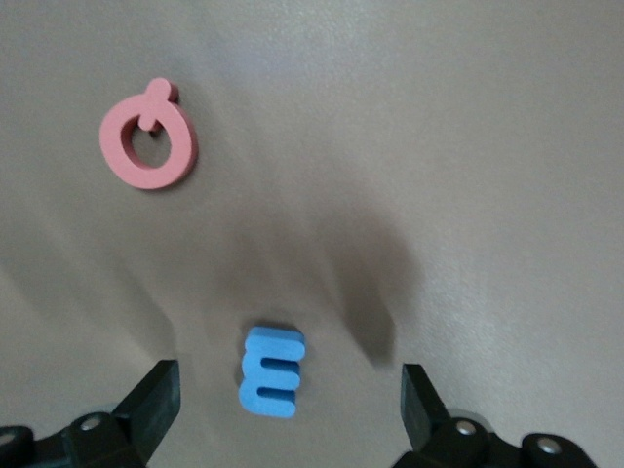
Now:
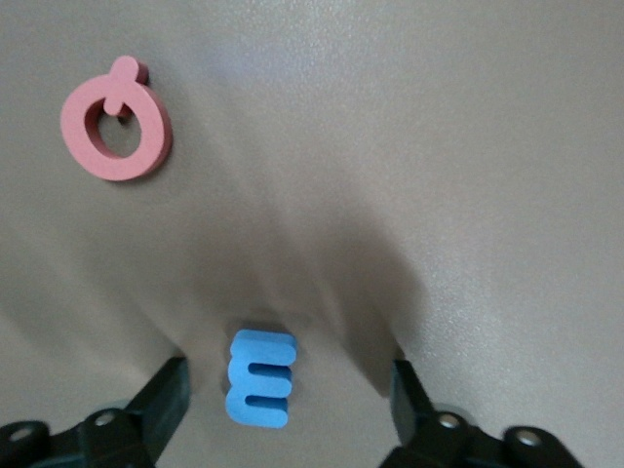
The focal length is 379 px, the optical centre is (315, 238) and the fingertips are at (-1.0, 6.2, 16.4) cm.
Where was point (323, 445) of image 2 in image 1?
[327, 435]
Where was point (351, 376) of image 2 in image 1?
[355, 372]
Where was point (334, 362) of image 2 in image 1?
[340, 359]
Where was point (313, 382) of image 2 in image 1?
[319, 376]
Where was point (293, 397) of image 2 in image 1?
[301, 390]
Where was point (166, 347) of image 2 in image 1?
[178, 339]
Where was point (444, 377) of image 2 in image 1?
[440, 376]
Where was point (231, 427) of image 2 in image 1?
[243, 416]
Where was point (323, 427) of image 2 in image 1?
[327, 419]
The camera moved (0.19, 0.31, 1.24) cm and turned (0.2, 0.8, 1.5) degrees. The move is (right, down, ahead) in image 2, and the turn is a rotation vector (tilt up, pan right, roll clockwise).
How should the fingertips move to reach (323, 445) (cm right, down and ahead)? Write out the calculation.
Match in image 1: (327, 435)
Lens distortion: small
Corrected for the turn = (327, 435) rotated by (-0.2, -0.8, -1.5) degrees = (327, 436)
Disparity in y = 436 - 445 = -9 px, too small to triangulate
Estimated depth: about 15.6 cm
Right of the camera = (x - centre x) * depth / focal length = (323 - 315) * 15.6 / 379 = 0.3 cm
Down from the camera = (y - centre y) * depth / focal length = (445 - 238) * 15.6 / 379 = 8.5 cm
From the fingertips = (right, down, depth) - fingertips = (0.3, 8.5, 15.6) - (-1.0, 6.2, 16.4) = (1.3, 2.3, -0.8) cm
If I closed now, would that point be between the fingertips? no
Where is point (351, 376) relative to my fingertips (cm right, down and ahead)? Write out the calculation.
Match in image 1: (355, 372)
Lens distortion: small
Corrected for the turn = (355, 372) rotated by (-0.2, -0.8, -1.5) degrees = (353, 372)
Disparity in y = 372 - 376 = -4 px, too small to triangulate
Estimated depth: about 14.9 cm
Right of the camera = (x - centre x) * depth / focal length = (351 - 315) * 14.9 / 379 = 1.4 cm
Down from the camera = (y - centre y) * depth / focal length = (376 - 238) * 14.9 / 379 = 5.4 cm
From the fingertips = (right, down, depth) - fingertips = (1.4, 5.4, 14.9) - (-1.0, 6.2, 16.4) = (2.4, -0.8, -1.5) cm
If I closed now, would that point be between the fingertips? maybe
